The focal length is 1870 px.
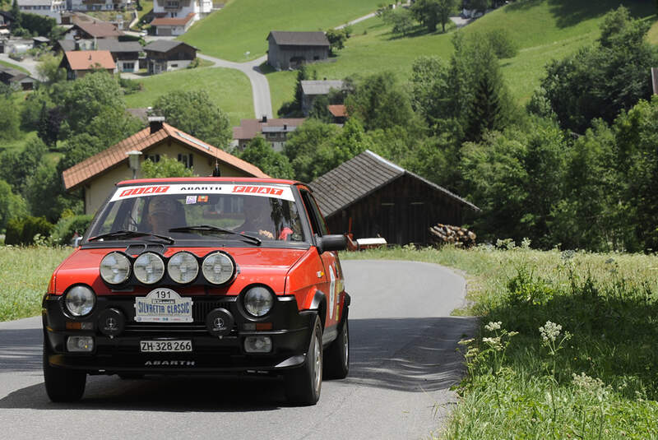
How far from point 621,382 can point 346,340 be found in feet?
11.9

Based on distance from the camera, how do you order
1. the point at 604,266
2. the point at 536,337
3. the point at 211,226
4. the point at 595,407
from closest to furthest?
the point at 595,407 < the point at 211,226 < the point at 536,337 < the point at 604,266

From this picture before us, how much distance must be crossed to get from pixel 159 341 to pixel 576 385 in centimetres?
326

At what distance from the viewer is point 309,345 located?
13914 millimetres

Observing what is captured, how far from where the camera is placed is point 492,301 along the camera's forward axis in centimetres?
3033

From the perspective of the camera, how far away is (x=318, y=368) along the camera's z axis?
14698 millimetres

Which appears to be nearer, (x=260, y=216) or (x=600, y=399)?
(x=600, y=399)

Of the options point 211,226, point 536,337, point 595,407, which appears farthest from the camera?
point 536,337

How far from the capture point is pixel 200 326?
43.7 ft

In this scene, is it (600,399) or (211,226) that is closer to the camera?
(600,399)

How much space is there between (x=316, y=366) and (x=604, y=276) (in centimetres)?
1989

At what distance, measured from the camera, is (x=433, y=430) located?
12597 millimetres

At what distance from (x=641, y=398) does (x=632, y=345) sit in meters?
5.16

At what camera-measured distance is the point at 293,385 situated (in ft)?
46.0

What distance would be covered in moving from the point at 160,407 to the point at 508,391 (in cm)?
258

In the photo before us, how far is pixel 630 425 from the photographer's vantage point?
40.2ft

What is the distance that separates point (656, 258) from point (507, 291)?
2184 centimetres

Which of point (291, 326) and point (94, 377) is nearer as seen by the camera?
point (291, 326)

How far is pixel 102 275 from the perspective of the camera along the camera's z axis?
1331cm

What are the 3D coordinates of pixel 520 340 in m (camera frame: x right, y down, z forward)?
(2.08, 1.31, 20.36)

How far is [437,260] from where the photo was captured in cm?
7214

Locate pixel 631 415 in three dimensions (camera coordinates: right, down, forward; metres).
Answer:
(2.06, 1.33, 12.75)

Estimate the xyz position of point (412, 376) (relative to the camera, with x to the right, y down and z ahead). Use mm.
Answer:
(797, 1492, 17886)
